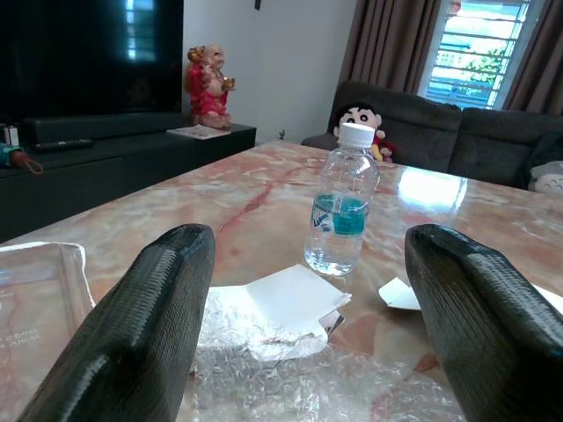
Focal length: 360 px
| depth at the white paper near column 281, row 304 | 9.6in |
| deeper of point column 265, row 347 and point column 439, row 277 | Point column 265, row 347 |
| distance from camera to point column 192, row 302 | 3.1in |
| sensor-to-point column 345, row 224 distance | 12.0in |
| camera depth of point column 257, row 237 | 15.1in |
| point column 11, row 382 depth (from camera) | 7.0in |
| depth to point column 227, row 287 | 11.0in |
